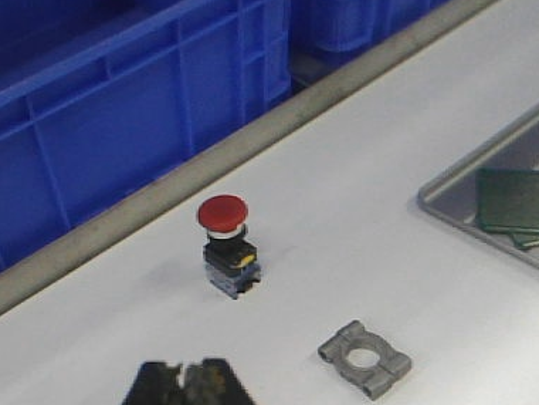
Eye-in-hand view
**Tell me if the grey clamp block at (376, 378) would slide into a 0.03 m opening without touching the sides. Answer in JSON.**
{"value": false}

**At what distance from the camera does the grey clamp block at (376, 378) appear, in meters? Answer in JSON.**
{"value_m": 0.46}

